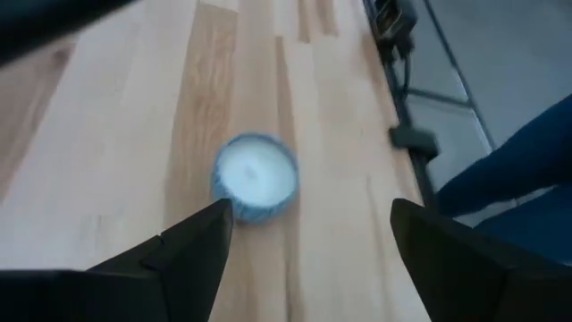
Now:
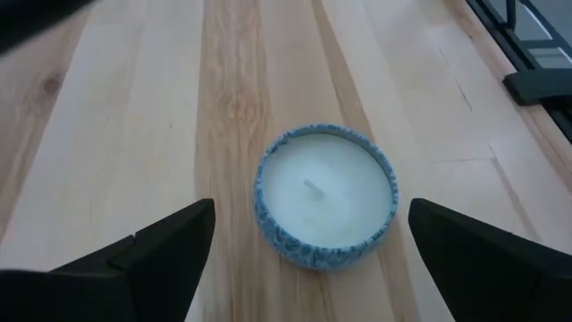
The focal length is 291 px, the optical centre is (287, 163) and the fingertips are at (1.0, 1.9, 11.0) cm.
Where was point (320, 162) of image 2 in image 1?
[258, 156]
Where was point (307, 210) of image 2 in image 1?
[245, 183]
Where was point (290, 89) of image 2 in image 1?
[248, 103]
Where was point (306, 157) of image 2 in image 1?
[250, 152]
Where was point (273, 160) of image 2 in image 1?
[228, 150]
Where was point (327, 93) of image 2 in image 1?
[272, 110]
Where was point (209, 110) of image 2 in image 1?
[186, 106]
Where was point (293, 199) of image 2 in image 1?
[237, 178]
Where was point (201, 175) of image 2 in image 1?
[174, 150]
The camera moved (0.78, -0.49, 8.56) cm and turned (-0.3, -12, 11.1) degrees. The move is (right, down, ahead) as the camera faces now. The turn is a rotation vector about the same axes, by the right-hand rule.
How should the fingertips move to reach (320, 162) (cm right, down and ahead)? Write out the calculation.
Match in image 1: (258, 156)
Lens distortion: small
Corrected for the turn = (258, 156) rotated by (0.3, 12, -11.1) degrees = (318, 154)
Shift in y = 154 − 162 = -8 px, too small to triangulate
Depth by eye ≈ 13.7 cm
Right of the camera = (x − centre x) × depth / focal length = (320 − 287) × 13.7 / 291 = 1.6 cm
Down from the camera = (y − centre y) × depth / focal length = (162 − 163) × 13.7 / 291 = 0.0 cm
From the fingertips = (right, down, depth) − fingertips = (1.6, 0.0, 13.7) − (1.0, 1.9, 11.0) = (0.6, -1.9, 2.7) cm
Between the fingers? no
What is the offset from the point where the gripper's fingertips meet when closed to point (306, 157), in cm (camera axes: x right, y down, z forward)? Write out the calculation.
Match in image 1: (250, 152)
Lens distortion: small
Corrected for the turn = (250, 152) rotated by (0.3, 12, -11.1) degrees = (309, 152)
Shift in y = 152 − 157 = -5 px, too small to triangulate
Depth by eye ≈ 13.6 cm
Right of the camera = (x − centre x) × depth / focal length = (306 − 287) × 13.6 / 291 = 0.9 cm
Down from the camera = (y − centre y) × depth / focal length = (157 − 163) × 13.6 / 291 = -0.3 cm
From the fingertips = (right, down, depth) − fingertips = (0.9, -0.3, 13.6) − (1.0, 1.9, 11.0) = (-0.1, -2.2, 2.6) cm
Between the fingers? no
